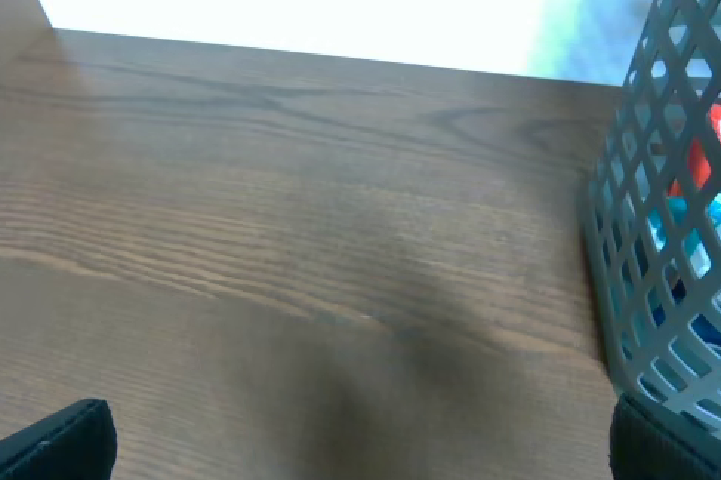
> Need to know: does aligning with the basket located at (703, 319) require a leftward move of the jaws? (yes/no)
No
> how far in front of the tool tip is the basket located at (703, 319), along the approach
Roughly 11.8 centimeters.
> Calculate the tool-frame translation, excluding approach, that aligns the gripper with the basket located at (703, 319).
Right by 17.2 centimeters; down by 5.2 centimeters.
